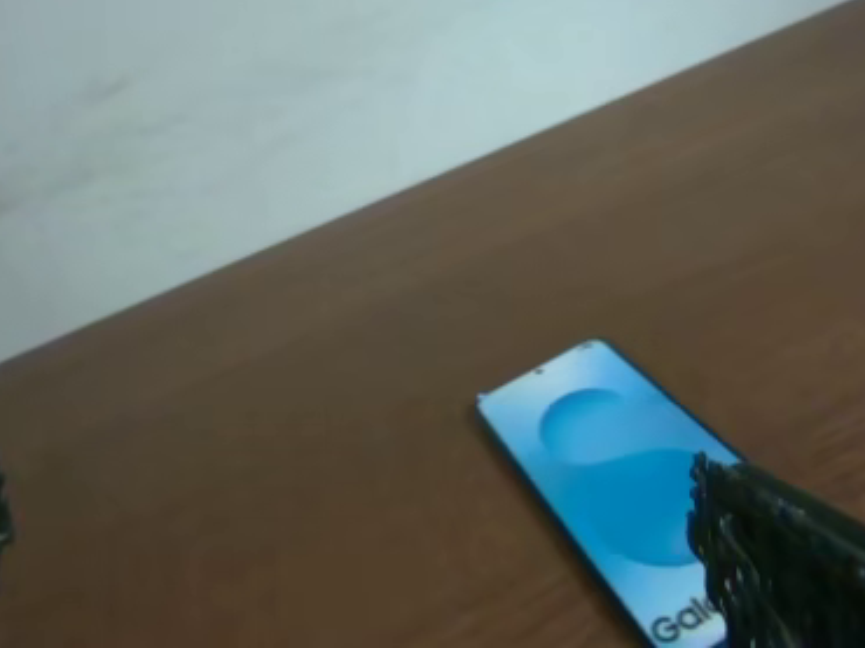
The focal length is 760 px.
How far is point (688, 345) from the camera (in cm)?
37.6
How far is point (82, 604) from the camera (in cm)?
36.7
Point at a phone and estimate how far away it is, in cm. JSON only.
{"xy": [604, 440], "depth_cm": 33.2}
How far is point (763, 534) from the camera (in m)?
0.087
